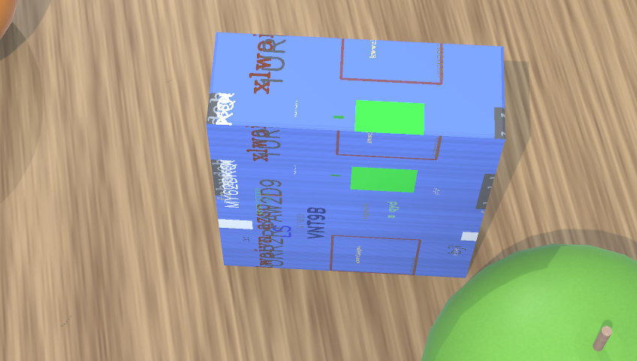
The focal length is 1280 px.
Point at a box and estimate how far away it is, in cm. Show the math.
Position in the image: (353, 151)
Edges: (210, 148), (498, 162)
Size in pixels = √((498 − 210)² + (162 − 148)²) = 288 px
Real size ≈ 7.6 cm
Depth = focal length × real size / size in pixels = 1280 × 7.6 / 288 = 33.8 cm
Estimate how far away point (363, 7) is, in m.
0.449
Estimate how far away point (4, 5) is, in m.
0.410
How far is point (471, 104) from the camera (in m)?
0.327
